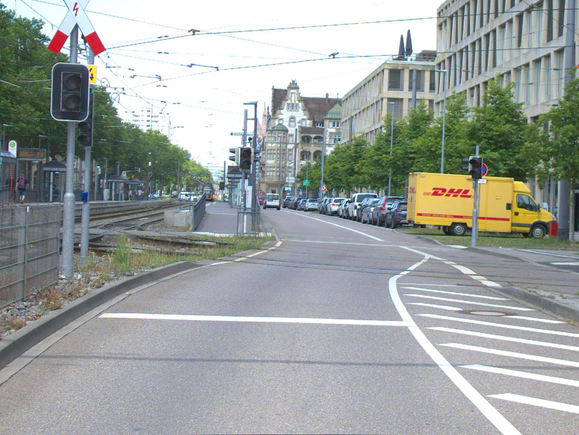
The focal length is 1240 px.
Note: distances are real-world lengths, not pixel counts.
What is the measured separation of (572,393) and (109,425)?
12.1 feet

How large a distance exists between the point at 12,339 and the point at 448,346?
4.26 meters

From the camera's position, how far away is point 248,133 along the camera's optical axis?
152 ft

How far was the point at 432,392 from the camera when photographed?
9480mm

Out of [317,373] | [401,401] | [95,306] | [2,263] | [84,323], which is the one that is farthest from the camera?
[95,306]

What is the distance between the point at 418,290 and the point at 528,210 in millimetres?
38250

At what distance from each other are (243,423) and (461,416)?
1533mm

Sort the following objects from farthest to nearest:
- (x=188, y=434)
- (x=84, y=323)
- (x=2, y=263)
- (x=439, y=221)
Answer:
1. (x=439, y=221)
2. (x=84, y=323)
3. (x=2, y=263)
4. (x=188, y=434)

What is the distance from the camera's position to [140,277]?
1837 cm

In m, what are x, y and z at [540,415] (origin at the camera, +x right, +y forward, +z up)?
(1.72, 8.48, -1.34)

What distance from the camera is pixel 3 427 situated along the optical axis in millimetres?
7748

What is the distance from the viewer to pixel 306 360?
1105 cm

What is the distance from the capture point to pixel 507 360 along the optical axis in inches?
448

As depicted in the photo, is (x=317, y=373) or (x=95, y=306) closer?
(x=317, y=373)

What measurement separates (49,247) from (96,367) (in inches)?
184

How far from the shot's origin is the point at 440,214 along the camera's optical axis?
184ft

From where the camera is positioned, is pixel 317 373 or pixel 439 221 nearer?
pixel 317 373

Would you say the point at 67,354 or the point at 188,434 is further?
the point at 67,354

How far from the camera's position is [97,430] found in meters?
7.71

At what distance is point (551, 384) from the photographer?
32.8ft

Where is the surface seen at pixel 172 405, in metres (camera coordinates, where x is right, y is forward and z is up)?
(-0.82, 8.65, -1.30)

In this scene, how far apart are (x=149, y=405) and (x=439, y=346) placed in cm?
441

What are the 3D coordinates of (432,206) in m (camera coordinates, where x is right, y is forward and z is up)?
(6.48, 56.18, 0.49)
